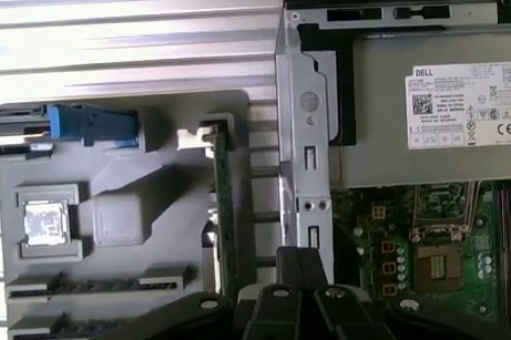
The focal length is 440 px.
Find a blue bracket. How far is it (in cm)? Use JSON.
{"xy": [88, 123], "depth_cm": 24.6}
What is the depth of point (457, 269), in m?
0.369
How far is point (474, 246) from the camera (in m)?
0.370
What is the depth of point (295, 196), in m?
0.209
